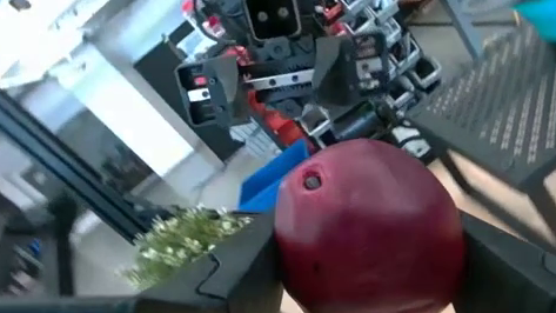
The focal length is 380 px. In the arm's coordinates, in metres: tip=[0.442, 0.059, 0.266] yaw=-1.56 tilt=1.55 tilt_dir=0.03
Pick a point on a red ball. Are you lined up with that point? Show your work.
Red ball: at (369, 227)
Going straight down, the gripper lands: below the picture
Error right in the picture: about 0.009 m
Error up in the picture: about -0.027 m (as if seen from straight overhead; perspective puts the point's pixel above the landing spot)
Picture right, in the arm's axes = (cos(yaw), sin(yaw)) = (cos(-1.56), sin(-1.56)) = (0.011, -1.000)
Picture up, in the arm's axes = (-sin(yaw), cos(yaw)) = (1.000, 0.011)
Move = error right * picture right + error up * picture up = 0.009 * (0.011, -1.000) + (-0.027) * (1.000, 0.011) = (-0.027, -0.009) m
Goal = tip + move = (0.442, 0.059) + (-0.027, -0.009) = (0.415, 0.050) m
Length of the move = sqrt((-0.027)^2 + (-0.009)^2) = 0.028 m
Lined up (within 0.02 m)? 0.028 >= 0.02, so no
